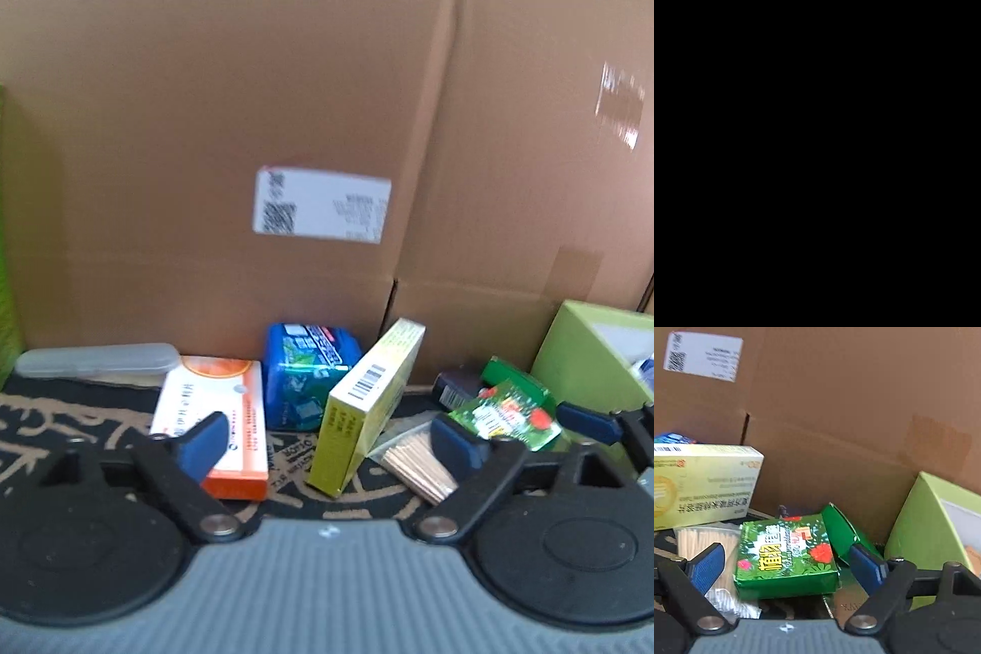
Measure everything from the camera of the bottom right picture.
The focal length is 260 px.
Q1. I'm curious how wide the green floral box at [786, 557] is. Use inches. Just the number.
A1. 2.4

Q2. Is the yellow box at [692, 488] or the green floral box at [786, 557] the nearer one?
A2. green floral box

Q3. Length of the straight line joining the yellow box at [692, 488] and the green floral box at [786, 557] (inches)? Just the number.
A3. 3.5

